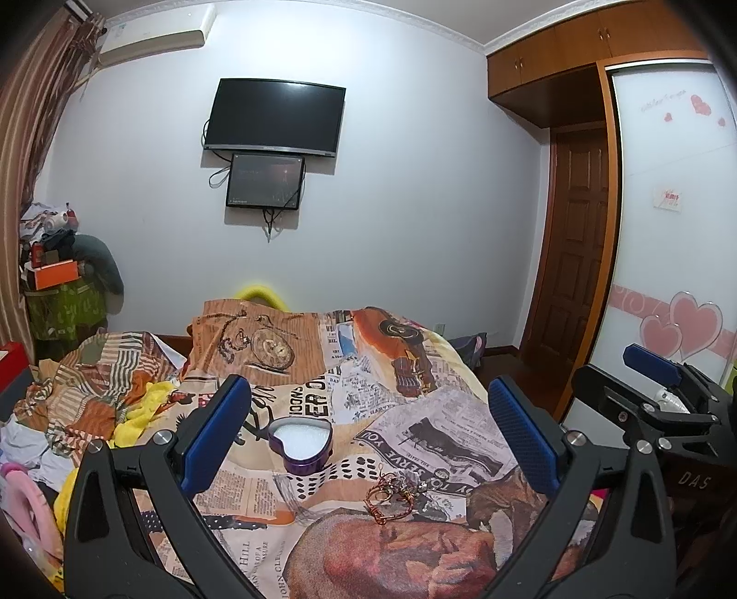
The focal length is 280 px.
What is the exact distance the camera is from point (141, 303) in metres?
1.300

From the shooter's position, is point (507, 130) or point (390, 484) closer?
point (390, 484)

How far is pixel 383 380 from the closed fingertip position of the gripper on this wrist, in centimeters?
53.7

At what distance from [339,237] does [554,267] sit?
165.0 cm

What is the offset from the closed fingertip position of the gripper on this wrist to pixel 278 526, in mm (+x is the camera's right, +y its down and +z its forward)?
(-105, 233, 106)

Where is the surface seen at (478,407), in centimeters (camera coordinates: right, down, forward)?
(23.0, 23.2, 53.1)

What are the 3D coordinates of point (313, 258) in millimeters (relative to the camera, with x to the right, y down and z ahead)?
(-317, -221, 1589)

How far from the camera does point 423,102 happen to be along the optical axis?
59.36 inches

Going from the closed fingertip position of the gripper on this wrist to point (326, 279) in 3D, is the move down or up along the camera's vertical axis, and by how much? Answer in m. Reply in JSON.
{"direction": "up", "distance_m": 0.137}

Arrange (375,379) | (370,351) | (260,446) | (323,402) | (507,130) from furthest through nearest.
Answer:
(507,130) > (370,351) > (375,379) > (323,402) > (260,446)

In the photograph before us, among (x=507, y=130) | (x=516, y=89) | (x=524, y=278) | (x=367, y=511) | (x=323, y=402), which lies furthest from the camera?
(x=524, y=278)

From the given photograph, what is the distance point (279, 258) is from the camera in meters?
1.527

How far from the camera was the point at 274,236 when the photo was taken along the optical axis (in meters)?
1.487

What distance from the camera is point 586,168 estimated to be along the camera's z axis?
149.0 cm

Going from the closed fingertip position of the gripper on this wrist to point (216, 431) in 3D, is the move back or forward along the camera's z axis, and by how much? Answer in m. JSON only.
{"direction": "back", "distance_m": 0.054}

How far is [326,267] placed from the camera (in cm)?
162.6

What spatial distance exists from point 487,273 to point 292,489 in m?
2.011

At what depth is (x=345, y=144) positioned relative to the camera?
4.784 ft

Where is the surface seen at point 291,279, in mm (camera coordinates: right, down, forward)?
(-447, -97, 1580)

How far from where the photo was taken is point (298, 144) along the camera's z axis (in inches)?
51.96

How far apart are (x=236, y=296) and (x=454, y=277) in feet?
4.660

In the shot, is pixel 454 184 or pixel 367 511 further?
pixel 454 184

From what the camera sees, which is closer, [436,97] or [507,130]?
[436,97]

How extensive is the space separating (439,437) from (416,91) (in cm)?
189.9

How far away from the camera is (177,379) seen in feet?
2.106

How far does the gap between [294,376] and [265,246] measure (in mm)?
995

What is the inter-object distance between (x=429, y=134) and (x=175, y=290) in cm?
183.3
